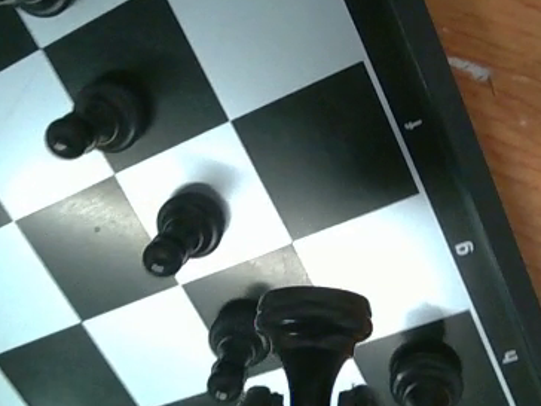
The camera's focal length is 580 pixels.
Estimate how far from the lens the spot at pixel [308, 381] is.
0.090 meters

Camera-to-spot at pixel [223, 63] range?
0.124 meters

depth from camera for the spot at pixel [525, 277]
0.130 meters

